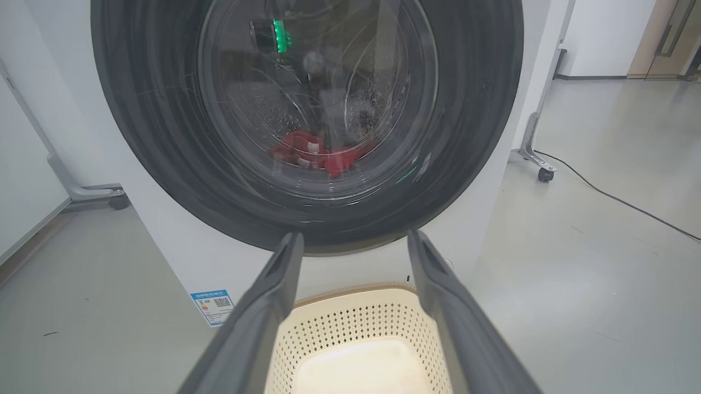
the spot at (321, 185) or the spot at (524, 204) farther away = The spot at (524, 204).
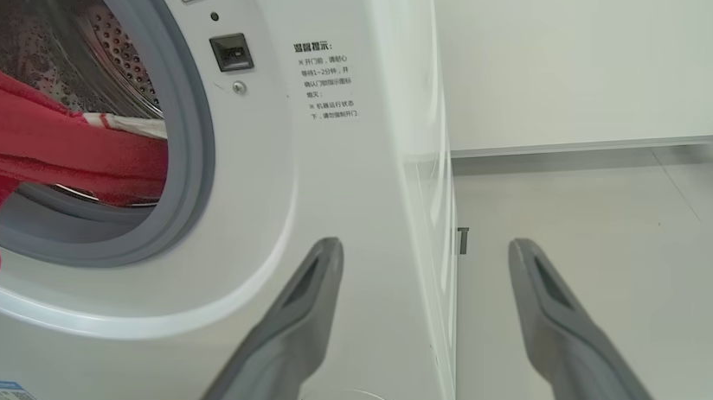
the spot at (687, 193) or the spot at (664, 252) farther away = The spot at (687, 193).
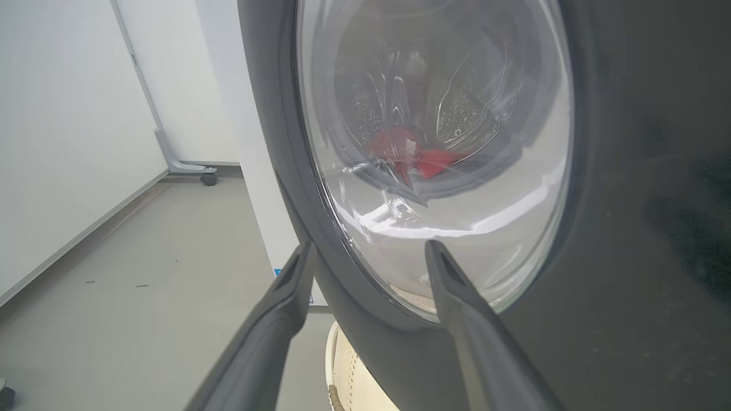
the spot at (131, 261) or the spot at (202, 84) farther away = The spot at (202, 84).
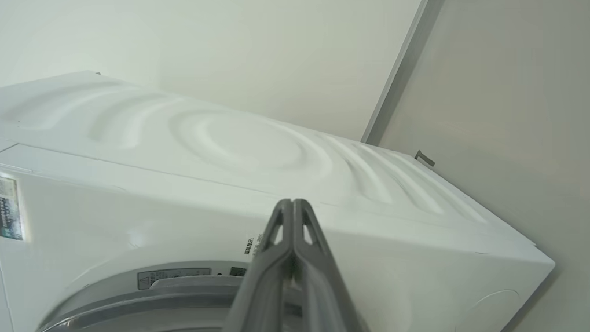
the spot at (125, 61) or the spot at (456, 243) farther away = The spot at (125, 61).
